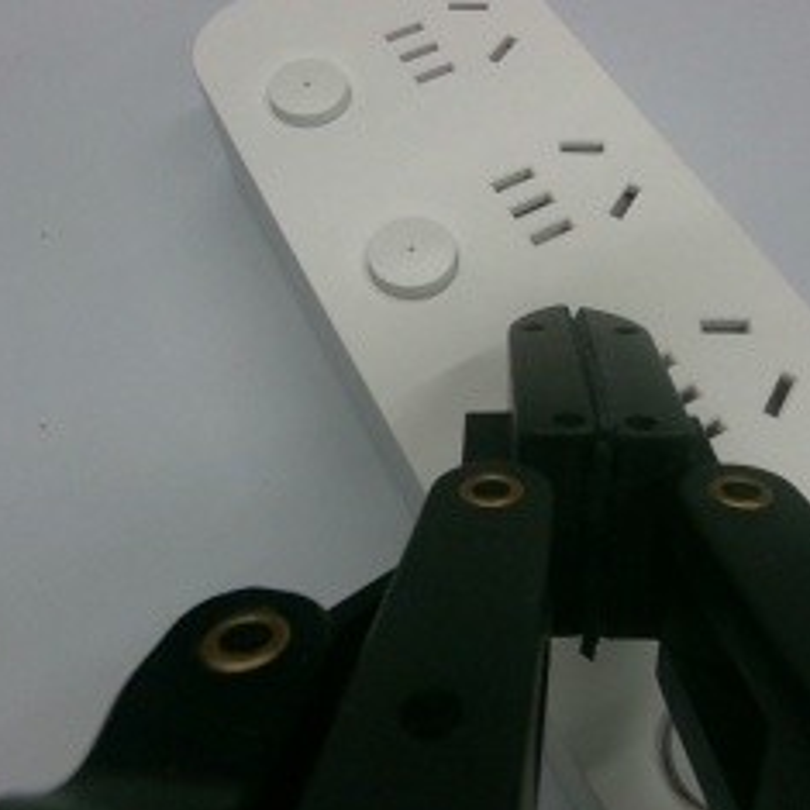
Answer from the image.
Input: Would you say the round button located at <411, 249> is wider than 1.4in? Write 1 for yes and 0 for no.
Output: 0
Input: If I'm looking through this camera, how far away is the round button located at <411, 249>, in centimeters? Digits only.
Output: 11.9
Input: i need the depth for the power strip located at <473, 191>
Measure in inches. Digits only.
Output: 5.0
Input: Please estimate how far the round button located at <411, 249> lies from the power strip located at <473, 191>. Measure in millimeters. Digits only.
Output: 17
